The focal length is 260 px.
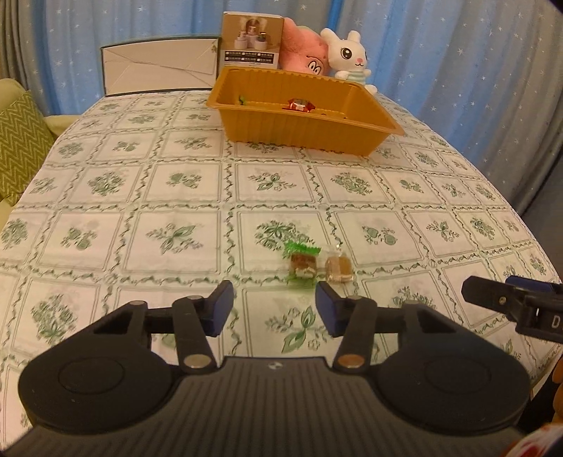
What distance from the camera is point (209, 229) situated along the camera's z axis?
0.787 ft

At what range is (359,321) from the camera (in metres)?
0.08

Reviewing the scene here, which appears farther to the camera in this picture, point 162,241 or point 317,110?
point 317,110

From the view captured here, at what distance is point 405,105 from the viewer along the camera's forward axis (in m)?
0.84

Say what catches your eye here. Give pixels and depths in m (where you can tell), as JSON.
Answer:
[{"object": "printed box", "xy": [252, 46], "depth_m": 0.489}, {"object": "red-wrapped sweet", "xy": [299, 104], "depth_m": 0.410}, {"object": "pink plush", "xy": [304, 53], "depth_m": 0.530}, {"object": "green-wrapped candy", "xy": [300, 262], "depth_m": 0.211}, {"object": "white rabbit plush", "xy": [348, 56], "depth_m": 0.510}, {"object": "green zigzag cushion", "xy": [18, 144]}]

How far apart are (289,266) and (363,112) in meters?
0.35

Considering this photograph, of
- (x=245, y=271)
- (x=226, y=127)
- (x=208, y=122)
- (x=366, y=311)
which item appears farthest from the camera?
(x=208, y=122)

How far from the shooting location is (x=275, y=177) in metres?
0.31

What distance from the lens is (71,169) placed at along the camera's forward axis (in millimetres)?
275

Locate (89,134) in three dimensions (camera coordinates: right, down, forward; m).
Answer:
(-0.307, -0.145, 0.339)

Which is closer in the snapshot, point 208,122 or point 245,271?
point 245,271

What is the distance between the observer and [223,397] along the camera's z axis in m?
0.05

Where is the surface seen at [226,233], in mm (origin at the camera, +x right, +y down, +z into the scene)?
(-45, 11, 239)

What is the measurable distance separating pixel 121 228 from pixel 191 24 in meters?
0.85

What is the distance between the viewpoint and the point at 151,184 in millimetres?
276

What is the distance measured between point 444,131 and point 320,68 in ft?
2.05

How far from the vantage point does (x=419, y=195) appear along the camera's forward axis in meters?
0.33

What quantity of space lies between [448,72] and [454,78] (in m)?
0.03
